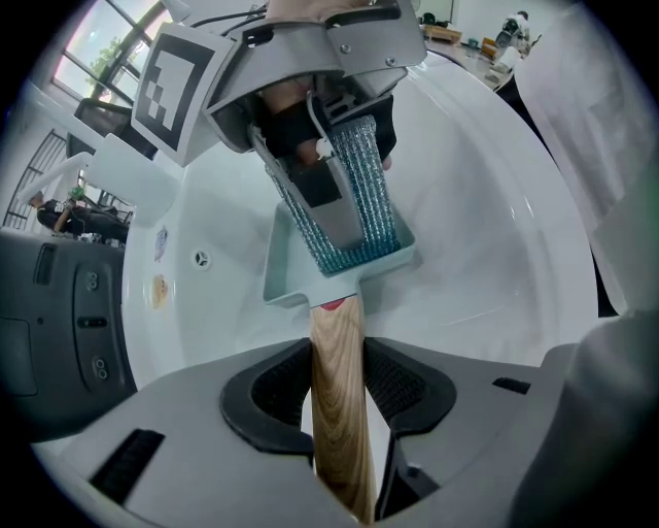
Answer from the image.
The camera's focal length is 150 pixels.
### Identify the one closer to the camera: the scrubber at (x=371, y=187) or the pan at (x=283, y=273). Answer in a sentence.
From the camera's viewpoint, the closer of the scrubber at (x=371, y=187) and the pan at (x=283, y=273) is the scrubber.

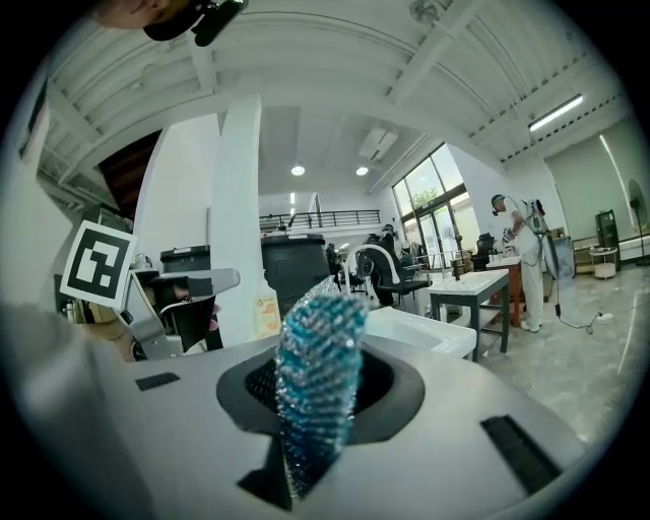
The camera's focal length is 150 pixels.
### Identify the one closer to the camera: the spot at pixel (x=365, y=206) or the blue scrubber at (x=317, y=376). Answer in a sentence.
From the camera's viewpoint, the closer of the spot at pixel (x=365, y=206) and the blue scrubber at (x=317, y=376) is the blue scrubber at (x=317, y=376).

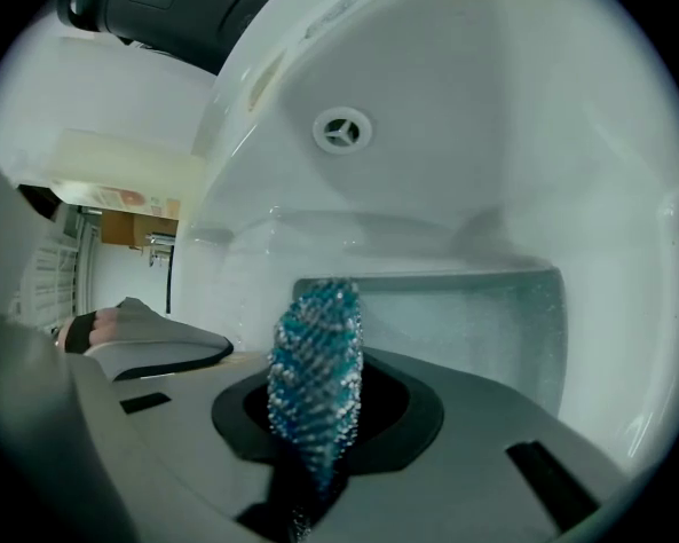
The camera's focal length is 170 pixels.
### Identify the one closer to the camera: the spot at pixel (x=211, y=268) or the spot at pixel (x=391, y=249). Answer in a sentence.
From the camera's viewpoint, the closer of the spot at pixel (x=211, y=268) and the spot at pixel (x=391, y=249) is the spot at pixel (x=391, y=249).

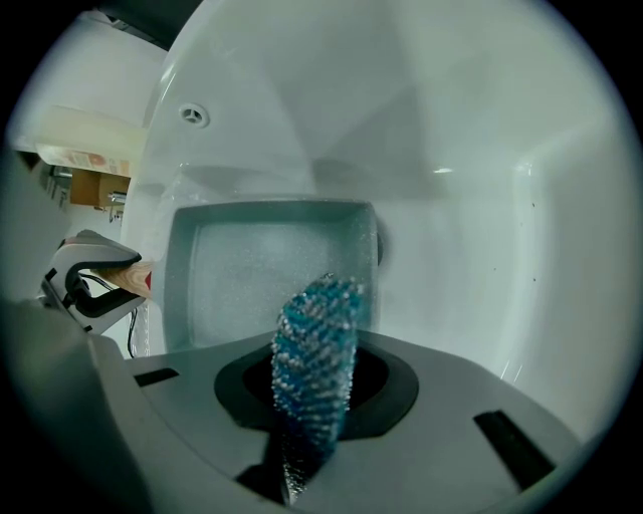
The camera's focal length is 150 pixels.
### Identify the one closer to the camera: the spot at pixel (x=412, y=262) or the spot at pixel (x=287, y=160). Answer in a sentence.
From the camera's viewpoint, the closer of the spot at pixel (x=412, y=262) and the spot at pixel (x=287, y=160) is the spot at pixel (x=412, y=262).

